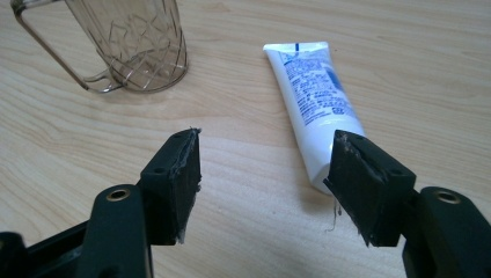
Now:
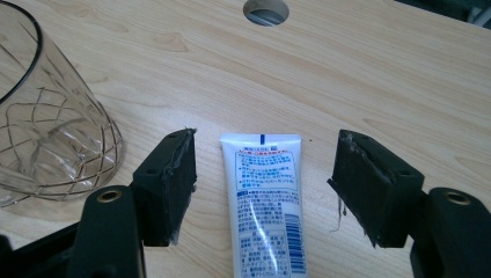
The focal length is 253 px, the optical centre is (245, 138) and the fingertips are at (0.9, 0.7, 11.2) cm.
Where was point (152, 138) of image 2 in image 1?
[209, 57]
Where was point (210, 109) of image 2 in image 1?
[251, 38]
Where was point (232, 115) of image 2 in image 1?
[268, 40]
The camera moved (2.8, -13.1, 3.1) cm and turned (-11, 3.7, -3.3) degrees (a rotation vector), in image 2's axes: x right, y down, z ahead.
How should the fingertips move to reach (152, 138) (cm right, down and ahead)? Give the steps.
In image 1: (209, 57)
Lens distortion: small
Without the rotation = (209, 57) rotated by (11, -3.7, 3.3) degrees = (195, -5)
Parallax in y = -5 − 138 = -143 px
Pixels from centre = -5 − 138 = -143 px
Depth = (focal length × move down − pixels from centre × move ahead) / parallax = (253 × (-13.1) − (-143) × 3.1) / (-143) = (-3314.3 − (-443.3)) / (-143) = -2871 / (-143) = 20.1 cm
Right of the camera = (x − centre x) × depth / focal length = (152 − 245) × 20.1 / 253 = -7.4 cm
Down from the camera = (y − centre y) × depth / focal length = (138 − 138) × 20.1 / 253 = 0.0 cm
From the fingertips = (right, down, depth) − fingertips = (-7.4, 0.0, 20.1) − (0.9, 0.7, 11.2) = (-8.3, -0.7, 8.9) cm
Would the fingertips close on that exact spot? no
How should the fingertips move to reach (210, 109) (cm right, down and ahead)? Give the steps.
In image 1: (251, 38)
Lens distortion: small
Without the rotation = (251, 38) rotated by (11, -3.7, 3.3) degrees = (242, -23)
Parallax in y = -23 − 109 = -132 px
Pixels from centre = -23 − 138 = -161 px
Depth = (focal length × move down − pixels from centre × move ahead) / parallax = (253 × (-13.1) − (-161) × 3.1) / (-132) = (-3314.3 − (-499.1)) / (-132) = -2815.2 / (-132) = 21.3 cm
Right of the camera = (x − centre x) × depth / focal length = (210 − 245) × 21.3 / 253 = -2.9 cm
Down from the camera = (y − centre y) × depth / focal length = (109 − 138) × 21.3 / 253 = -2.4 cm
From the fingertips = (right, down, depth) − fingertips = (-2.9, -2.4, 21.3) − (0.9, 0.7, 11.2) = (-3.8, -3.1, 10.1) cm
Would the fingertips close on that exact spot? no
